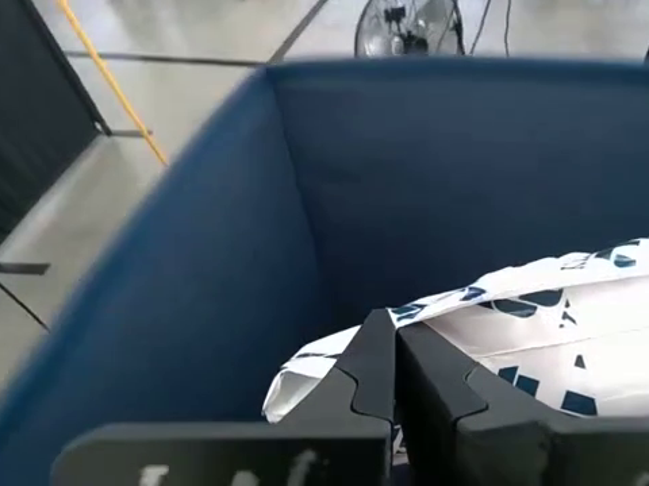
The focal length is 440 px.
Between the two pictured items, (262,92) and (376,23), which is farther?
(376,23)

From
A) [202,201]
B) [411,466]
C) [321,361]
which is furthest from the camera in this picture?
[202,201]

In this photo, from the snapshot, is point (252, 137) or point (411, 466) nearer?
point (411, 466)

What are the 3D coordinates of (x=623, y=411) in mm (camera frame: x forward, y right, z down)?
(100, 71, 40)

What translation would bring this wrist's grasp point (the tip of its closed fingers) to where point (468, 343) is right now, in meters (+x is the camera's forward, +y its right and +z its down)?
(-0.001, 0.021, 0.005)

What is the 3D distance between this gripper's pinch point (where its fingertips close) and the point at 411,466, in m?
0.03

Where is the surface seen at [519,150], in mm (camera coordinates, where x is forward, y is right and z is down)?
(178, 81, -38)

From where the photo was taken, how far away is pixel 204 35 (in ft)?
8.05

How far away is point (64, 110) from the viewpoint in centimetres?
186.9

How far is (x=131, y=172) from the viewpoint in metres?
1.93

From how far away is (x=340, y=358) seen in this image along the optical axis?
78 mm

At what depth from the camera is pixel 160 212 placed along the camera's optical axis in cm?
13.5

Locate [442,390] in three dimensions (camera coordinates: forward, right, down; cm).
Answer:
(6.5, 1.8, 2.2)

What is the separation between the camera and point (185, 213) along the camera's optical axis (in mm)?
146

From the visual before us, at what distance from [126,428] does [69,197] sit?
213.4 centimetres

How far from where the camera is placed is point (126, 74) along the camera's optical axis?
7.590 ft

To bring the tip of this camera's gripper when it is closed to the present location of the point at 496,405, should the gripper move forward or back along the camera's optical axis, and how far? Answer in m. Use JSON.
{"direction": "back", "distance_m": 0.049}

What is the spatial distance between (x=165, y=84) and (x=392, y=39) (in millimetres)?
1223

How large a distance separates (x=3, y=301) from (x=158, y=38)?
1648 mm

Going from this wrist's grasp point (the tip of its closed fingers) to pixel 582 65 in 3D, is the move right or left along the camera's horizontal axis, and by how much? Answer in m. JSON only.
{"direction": "right", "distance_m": 0.076}

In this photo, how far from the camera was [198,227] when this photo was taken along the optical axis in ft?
0.50

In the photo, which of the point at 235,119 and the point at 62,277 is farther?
the point at 62,277

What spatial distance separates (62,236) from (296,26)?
1.58m

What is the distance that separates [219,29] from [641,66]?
105.77 inches

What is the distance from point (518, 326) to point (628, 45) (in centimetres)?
229.9

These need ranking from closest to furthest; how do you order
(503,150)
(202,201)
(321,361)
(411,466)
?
1. (411,466)
2. (321,361)
3. (202,201)
4. (503,150)

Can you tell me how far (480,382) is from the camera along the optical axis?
0.218ft
